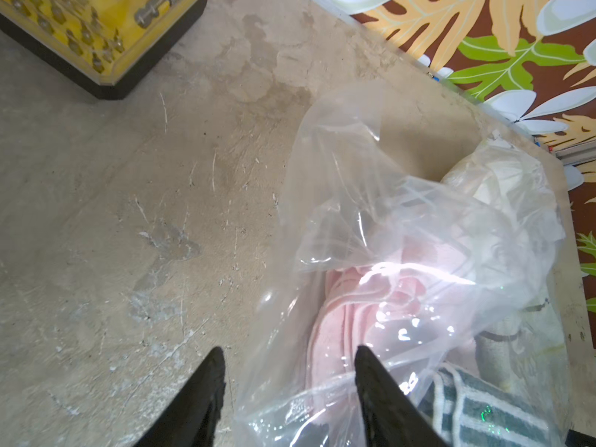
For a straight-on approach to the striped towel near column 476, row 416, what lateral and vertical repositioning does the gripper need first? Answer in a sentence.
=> Relative to where the gripper currently aims, the striped towel near column 476, row 416 lies 0.125 m to the right and 0.102 m down.
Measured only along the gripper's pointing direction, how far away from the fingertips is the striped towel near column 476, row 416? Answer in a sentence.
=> The along-axis distance from the fingertips to the striped towel near column 476, row 416 works out to 0.033 m.
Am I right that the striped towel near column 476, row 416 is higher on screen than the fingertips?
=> No.
